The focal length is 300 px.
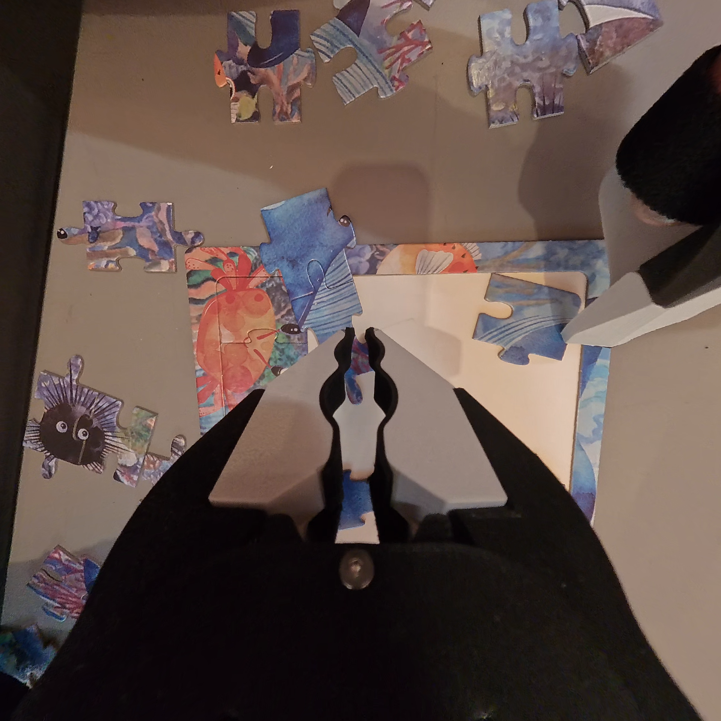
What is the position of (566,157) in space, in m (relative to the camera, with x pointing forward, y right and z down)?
(0.143, 0.097, -0.096)

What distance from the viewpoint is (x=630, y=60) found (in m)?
0.136

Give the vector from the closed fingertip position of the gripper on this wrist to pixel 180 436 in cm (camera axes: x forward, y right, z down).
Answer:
(1.8, -10.2, 5.8)

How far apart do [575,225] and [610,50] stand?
0.245ft

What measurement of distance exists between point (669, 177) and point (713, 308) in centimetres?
12.5

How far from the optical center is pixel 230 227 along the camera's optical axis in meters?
0.155

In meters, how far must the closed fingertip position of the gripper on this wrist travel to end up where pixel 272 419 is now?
0.080

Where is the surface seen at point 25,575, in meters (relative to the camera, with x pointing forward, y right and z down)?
(0.187, -0.207, 0.133)

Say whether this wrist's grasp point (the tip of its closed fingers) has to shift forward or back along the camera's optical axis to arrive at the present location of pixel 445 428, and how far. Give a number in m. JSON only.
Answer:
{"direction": "back", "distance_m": 0.071}

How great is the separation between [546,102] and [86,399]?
280mm

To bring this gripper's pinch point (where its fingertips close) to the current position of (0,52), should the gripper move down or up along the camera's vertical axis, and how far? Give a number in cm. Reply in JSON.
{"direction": "up", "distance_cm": 11.9}

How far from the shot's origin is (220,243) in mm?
156

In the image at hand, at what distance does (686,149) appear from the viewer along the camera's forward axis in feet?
0.229

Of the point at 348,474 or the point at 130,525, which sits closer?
the point at 130,525

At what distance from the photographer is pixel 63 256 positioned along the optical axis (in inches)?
6.30

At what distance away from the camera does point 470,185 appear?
0.147m

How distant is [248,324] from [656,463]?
229 mm

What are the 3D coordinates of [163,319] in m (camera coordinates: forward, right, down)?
(0.163, -0.106, -0.022)

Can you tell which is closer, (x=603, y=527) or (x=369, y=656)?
(x=369, y=656)

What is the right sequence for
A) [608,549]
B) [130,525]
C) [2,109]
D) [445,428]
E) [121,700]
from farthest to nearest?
[608,549] > [2,109] > [445,428] > [130,525] > [121,700]

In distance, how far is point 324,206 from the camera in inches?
5.95

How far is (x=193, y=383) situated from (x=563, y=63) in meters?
0.238

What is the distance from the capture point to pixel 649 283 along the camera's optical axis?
0.089 meters

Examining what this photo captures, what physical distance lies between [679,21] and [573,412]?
0.592ft

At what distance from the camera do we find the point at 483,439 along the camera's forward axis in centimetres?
7.8

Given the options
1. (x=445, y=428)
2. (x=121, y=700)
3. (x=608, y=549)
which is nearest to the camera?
(x=121, y=700)
